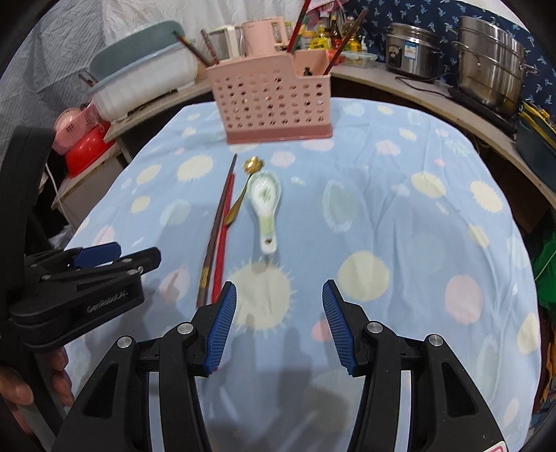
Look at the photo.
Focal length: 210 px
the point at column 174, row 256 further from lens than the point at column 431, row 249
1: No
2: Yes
2
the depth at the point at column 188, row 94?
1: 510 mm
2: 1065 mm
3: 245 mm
1
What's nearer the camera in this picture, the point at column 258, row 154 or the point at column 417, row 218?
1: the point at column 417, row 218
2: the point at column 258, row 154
1
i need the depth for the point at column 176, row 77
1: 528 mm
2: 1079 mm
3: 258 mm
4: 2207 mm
1
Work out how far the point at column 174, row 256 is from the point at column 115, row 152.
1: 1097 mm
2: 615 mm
2
